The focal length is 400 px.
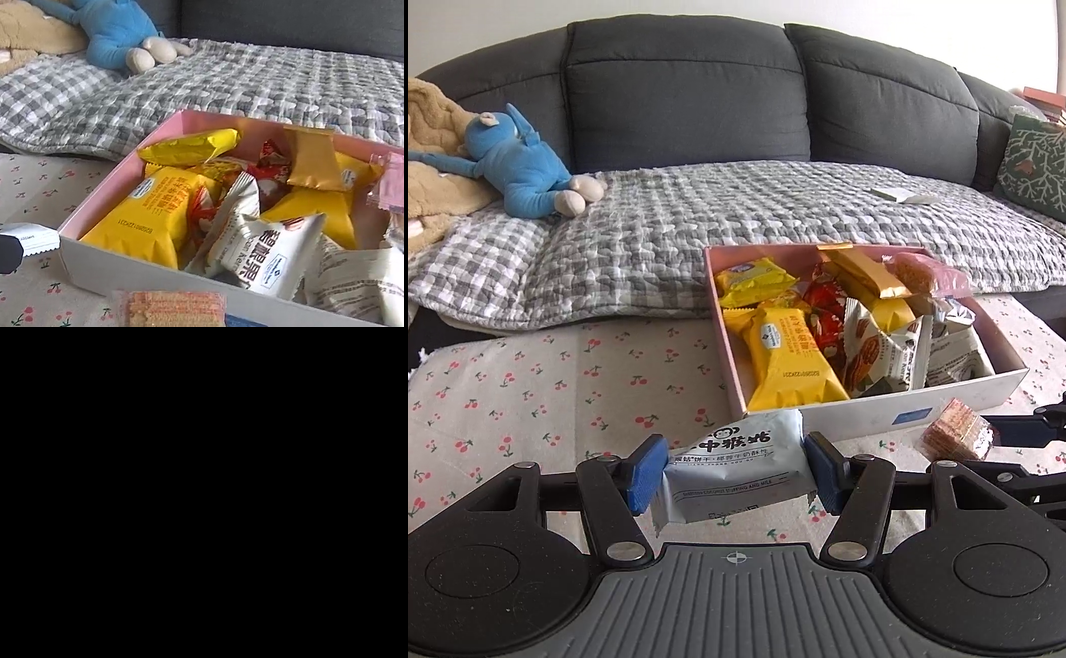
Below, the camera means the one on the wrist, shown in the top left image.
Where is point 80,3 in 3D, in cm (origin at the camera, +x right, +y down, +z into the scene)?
(-24.9, -35.6, 79.1)

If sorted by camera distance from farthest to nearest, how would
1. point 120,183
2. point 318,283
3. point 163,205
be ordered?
point 120,183 → point 163,205 → point 318,283

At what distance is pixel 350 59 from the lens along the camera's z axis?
0.72 meters

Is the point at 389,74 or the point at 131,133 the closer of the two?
the point at 131,133

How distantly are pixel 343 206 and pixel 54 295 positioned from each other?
0.21 meters

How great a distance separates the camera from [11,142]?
18.66 inches

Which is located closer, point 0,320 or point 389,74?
point 0,320

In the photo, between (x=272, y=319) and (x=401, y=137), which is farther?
(x=401, y=137)

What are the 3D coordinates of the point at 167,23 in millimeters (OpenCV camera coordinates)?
(-73, -334, 907)

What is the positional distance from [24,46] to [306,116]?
0.57m

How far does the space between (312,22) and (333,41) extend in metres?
0.06

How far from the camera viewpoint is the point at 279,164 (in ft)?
1.07

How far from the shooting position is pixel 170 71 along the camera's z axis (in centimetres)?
60.4

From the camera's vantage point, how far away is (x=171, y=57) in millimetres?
684

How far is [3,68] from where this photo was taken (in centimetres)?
66.4

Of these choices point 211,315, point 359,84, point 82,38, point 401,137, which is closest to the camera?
point 211,315

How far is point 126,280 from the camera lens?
23.5 centimetres

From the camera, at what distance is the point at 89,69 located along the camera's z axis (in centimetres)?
67.4

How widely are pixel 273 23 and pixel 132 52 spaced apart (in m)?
0.32

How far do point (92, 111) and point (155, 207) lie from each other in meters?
0.26

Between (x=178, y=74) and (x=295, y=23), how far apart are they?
0.36 m

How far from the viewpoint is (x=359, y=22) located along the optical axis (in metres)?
0.76

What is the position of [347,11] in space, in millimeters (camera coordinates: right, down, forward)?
(303, -330, 767)
